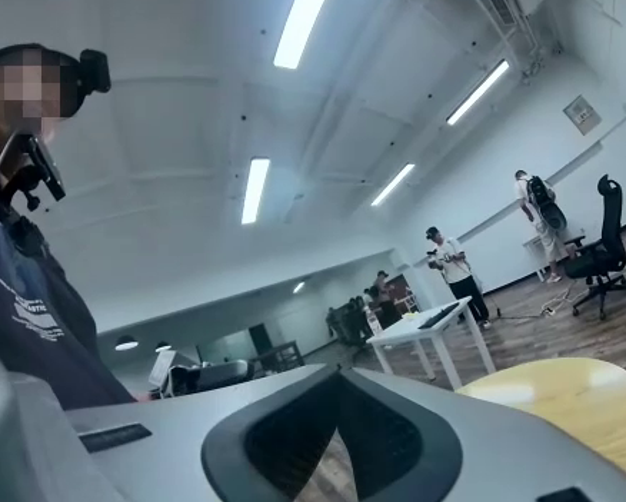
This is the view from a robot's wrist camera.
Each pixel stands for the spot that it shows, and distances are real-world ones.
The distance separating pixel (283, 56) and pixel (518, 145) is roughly 4.27 meters.
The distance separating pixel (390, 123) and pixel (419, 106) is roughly 0.59 meters.
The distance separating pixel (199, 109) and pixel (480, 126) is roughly 4.92 meters.
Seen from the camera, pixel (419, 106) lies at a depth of 3.01 meters.
